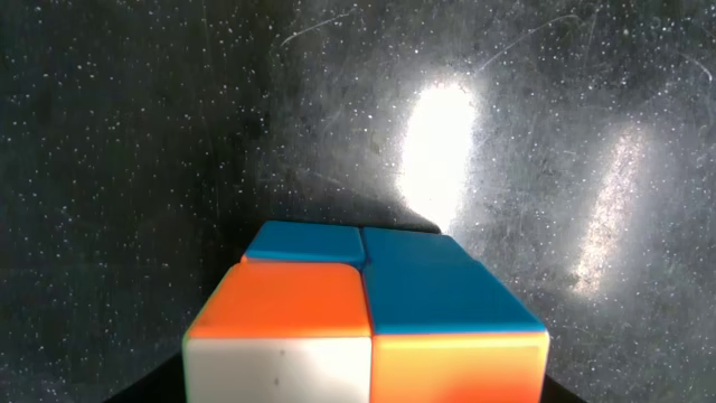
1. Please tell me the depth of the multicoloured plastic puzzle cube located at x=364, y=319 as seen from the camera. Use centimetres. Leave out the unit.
6.3
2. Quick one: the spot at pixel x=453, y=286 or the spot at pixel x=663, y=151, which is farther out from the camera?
spot at pixel x=663, y=151
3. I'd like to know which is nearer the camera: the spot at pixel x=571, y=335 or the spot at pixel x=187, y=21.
spot at pixel x=187, y=21
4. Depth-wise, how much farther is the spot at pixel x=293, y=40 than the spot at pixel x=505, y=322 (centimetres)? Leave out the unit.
3.2
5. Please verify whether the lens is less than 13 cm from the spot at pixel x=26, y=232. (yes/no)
yes
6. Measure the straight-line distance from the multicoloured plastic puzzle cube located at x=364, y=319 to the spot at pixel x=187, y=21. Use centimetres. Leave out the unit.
8.4
